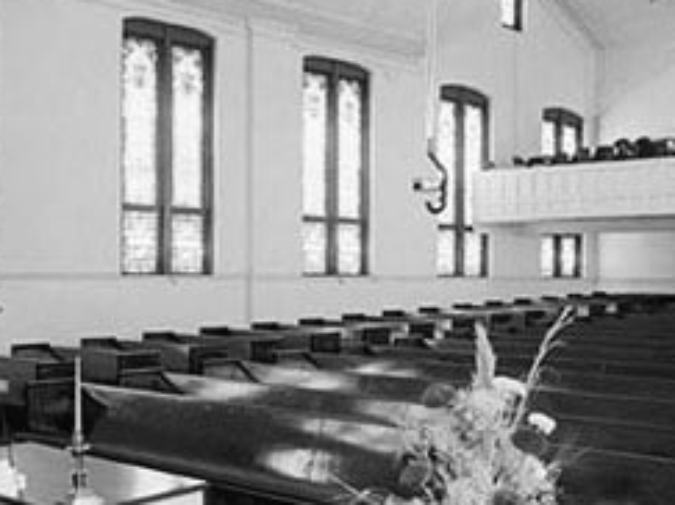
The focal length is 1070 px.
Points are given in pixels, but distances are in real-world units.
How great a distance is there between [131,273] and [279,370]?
4879 mm

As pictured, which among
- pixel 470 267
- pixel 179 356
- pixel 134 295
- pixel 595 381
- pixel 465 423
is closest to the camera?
pixel 465 423

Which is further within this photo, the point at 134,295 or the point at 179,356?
the point at 134,295

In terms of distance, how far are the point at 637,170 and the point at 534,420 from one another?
12.2m

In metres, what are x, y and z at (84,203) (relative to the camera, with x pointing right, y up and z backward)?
(-2.64, 0.51, -11.58)

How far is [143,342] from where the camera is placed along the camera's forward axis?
34.9ft

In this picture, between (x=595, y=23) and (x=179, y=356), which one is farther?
(x=595, y=23)

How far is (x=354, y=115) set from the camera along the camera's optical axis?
14.7m

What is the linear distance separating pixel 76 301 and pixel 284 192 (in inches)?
123

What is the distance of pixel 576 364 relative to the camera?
770cm

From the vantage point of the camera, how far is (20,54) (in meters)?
11.2

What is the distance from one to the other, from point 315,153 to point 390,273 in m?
2.01

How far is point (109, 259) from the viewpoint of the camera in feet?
38.6

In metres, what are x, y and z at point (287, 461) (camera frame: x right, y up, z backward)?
(-0.24, -1.04, -5.34)

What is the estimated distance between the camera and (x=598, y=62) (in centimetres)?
1898

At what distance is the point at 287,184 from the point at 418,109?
2.90 metres

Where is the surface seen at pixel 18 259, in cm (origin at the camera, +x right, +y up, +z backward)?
(-316, -7, -1102)

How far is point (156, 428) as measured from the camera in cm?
620

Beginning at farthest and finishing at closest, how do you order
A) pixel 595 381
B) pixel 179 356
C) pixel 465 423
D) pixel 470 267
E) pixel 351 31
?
pixel 470 267 > pixel 351 31 > pixel 179 356 > pixel 595 381 > pixel 465 423

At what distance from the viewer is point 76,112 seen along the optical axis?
11.6 metres

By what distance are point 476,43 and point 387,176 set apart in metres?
3.00

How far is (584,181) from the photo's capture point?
15.1 metres

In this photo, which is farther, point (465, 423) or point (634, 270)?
point (634, 270)
